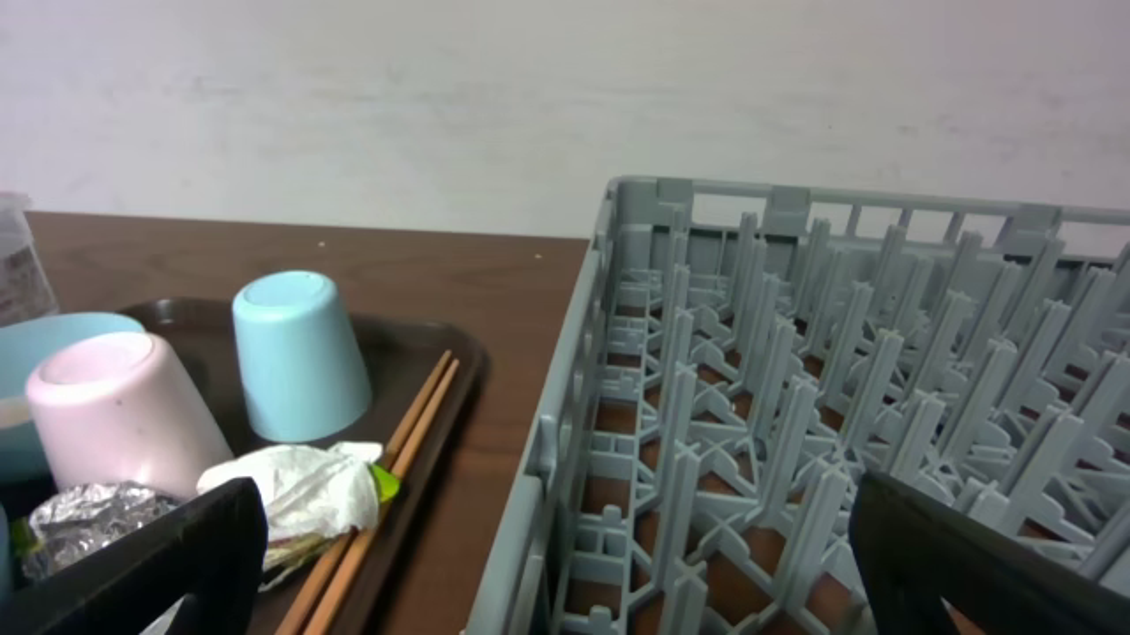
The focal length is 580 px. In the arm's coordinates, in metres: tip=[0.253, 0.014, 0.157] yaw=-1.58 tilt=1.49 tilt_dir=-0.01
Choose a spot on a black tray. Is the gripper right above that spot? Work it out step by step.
Black tray: pixel (401, 344)
Where the gripper would land: below the image
Error right in the image ≈ -0.121 m
Error up in the image ≈ 0.298 m
Image right, in the arm's axes = (cos(yaw), sin(yaw)) = (cos(-1.58), sin(-1.58)) = (-0.009, -1.000)
Image up, in the arm's axes = (-sin(yaw), cos(yaw)) = (1.000, -0.009)
Move = error right × image right + error up × image up = -0.121 × (-0.009, -1.000) + 0.298 × (1.000, -0.009) = (0.299, 0.118) m
New position = tip + move = (0.253, 0.014) + (0.299, 0.118) = (0.552, 0.132) m
Distance to move = √(0.299² + 0.118²) = 0.321 m
Lined up (within 0.02 m)? 0.321 ≥ 0.02, so no
